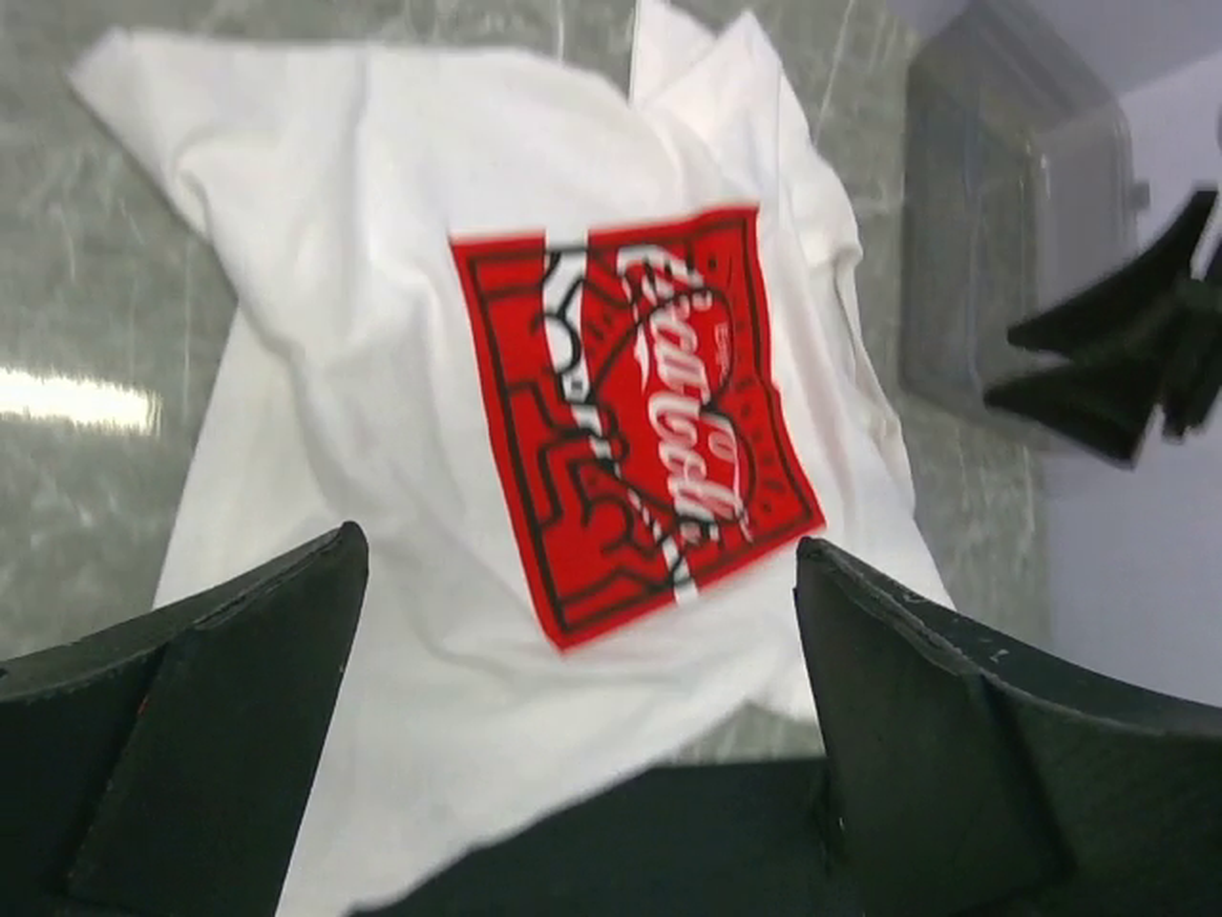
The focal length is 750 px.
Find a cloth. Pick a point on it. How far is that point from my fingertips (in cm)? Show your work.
Where the fingertips would meet: at (578, 552), depth ≈ 14.9 cm
Cloth: at (545, 339), depth ≈ 47.3 cm
Ahead = object depth - fingertip depth = 47.3 - 14.9 = 32.4 cm
Right of the fingertips ≈ -3.4 cm
Down from the fingertips ≈ -9.6 cm
Total distance = √(ahead² + right² + down²) = √(32.4² + (-3.4)² + (-9.6)²) = 34.0 cm
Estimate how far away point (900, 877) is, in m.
0.10
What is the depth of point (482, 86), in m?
0.47
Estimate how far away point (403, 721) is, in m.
0.40
